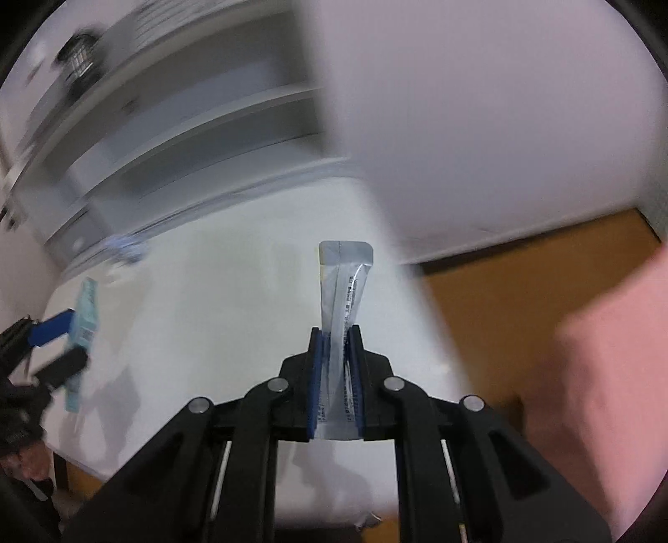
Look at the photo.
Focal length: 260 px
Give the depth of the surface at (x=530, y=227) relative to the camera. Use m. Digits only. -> 0.915
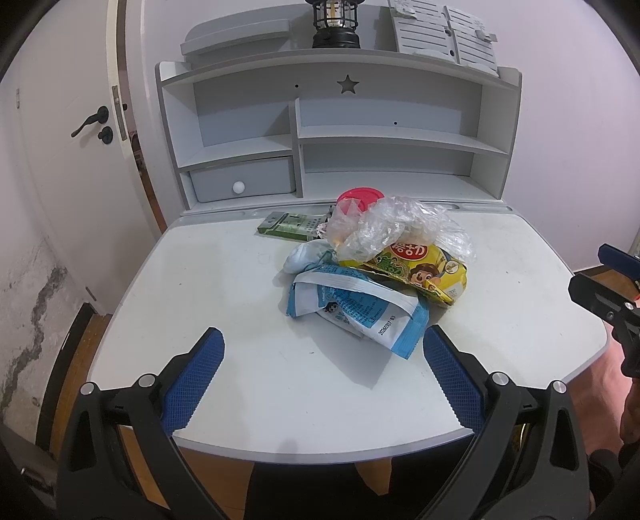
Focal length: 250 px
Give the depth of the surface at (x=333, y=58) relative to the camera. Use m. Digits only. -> 0.361
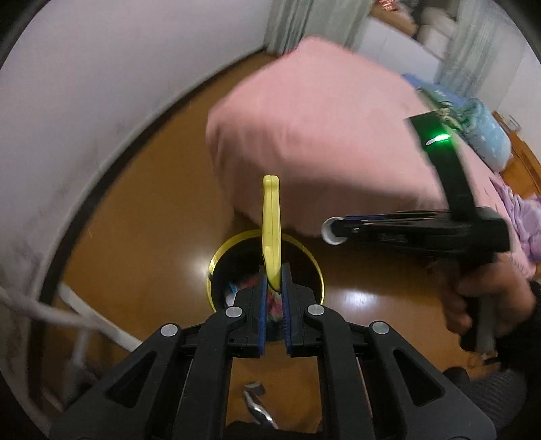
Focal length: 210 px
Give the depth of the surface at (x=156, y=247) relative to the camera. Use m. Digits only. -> 0.637
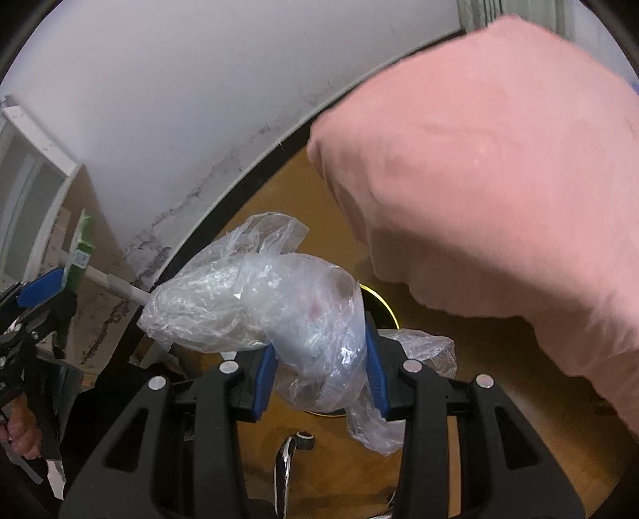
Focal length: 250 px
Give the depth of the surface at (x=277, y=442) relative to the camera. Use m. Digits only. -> 0.567
